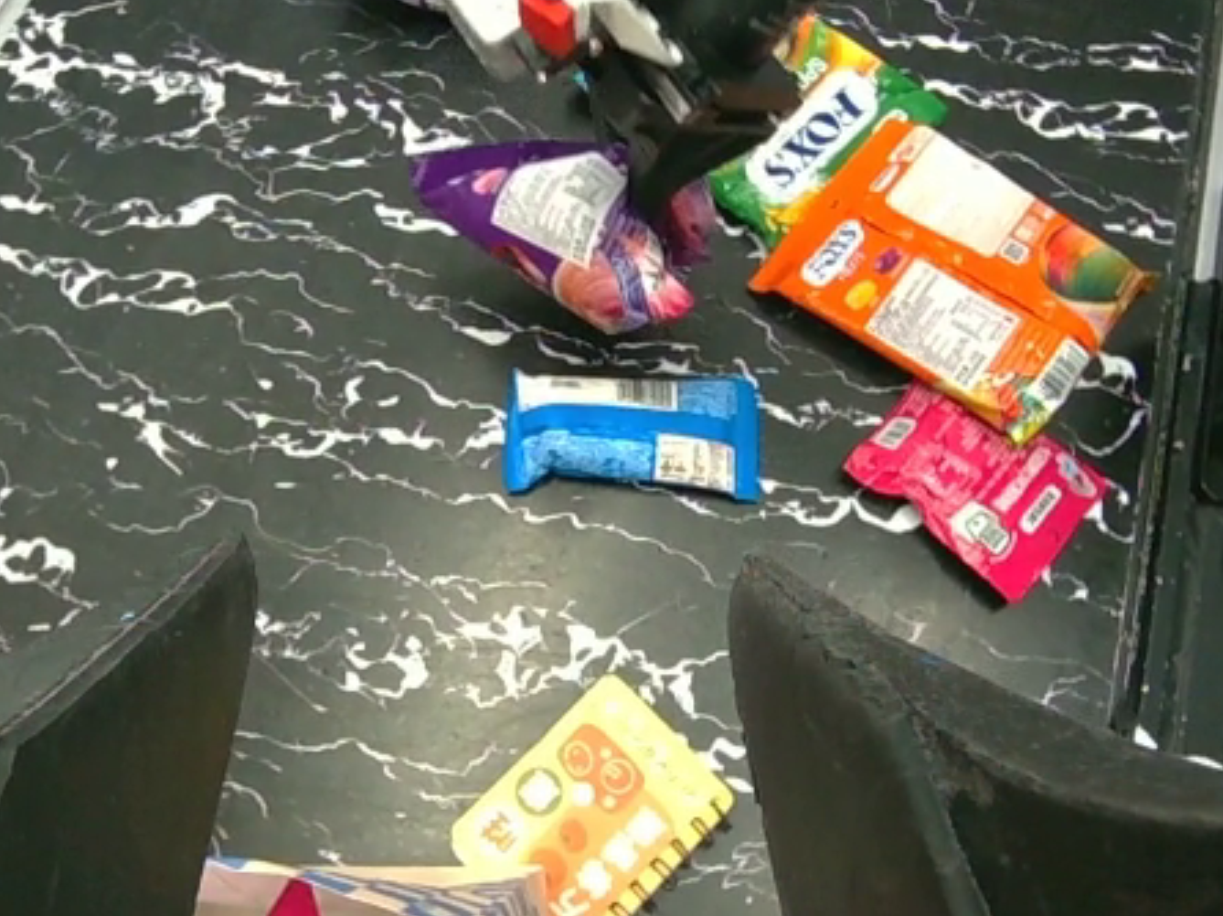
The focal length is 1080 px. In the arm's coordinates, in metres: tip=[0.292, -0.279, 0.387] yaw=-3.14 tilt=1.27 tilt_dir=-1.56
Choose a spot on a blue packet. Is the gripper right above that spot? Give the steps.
Blue packet: pixel (632, 431)
Where the gripper would land: (523, 799)
Error right in the image ≈ 0.054 m
Error up in the image ≈ 0.172 m
Image right, in the arm's axes = (cos(yaw), sin(yaw)) = (cos(-3.14), sin(-3.14)) = (-1.000, -0.002)
Image up, in the arm's axes = (-sin(yaw), cos(yaw)) = (0.002, -1.000)
Move = error right × image right + error up × image up = 0.054 × (-1.000, -0.002) + 0.172 × (0.002, -1.000) = (-0.054, -0.172) m
Goal = tip + move = (0.292, -0.279) + (-0.054, -0.172) = (0.238, -0.451) m
Length of the move = √((-0.054)² + (-0.172)²) = 0.180 m
Lined up (within 0.02 m)? 0.180 ≥ 0.02, so no
